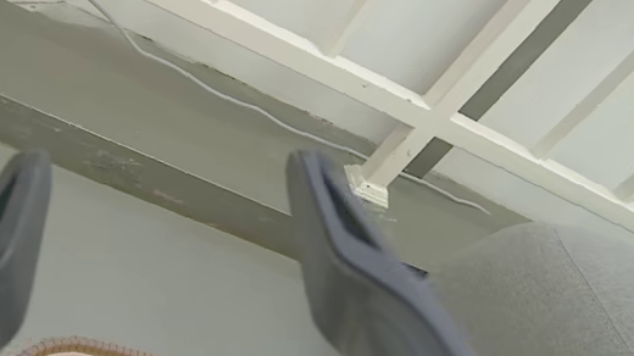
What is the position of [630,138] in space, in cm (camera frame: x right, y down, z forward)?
(50.8, -7.0, 115.4)

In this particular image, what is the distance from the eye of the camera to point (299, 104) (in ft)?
3.793

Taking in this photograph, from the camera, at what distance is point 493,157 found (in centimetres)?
102.1

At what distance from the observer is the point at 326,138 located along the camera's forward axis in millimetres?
1102

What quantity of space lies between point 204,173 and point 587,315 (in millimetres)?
448

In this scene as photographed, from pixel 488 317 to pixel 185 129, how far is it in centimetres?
45.2

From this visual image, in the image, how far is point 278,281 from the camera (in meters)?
0.859

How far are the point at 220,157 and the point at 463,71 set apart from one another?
36.7 centimetres

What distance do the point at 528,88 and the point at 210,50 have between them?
573mm

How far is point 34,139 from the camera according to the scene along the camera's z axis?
710 mm

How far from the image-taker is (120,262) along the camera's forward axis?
69.9cm

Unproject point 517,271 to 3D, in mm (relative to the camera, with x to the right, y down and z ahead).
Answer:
(190, 90, 670)

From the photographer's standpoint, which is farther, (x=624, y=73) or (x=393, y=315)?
(x=624, y=73)

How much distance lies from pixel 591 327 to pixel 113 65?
26.38 inches

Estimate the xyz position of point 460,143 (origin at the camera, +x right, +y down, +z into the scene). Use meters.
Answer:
(0.209, -0.055, 0.996)

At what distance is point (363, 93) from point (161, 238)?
0.360 meters

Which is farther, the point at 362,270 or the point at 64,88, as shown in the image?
the point at 64,88

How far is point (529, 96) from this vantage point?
120.6 cm

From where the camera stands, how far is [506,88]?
46.33 inches

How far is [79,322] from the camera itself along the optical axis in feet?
1.996
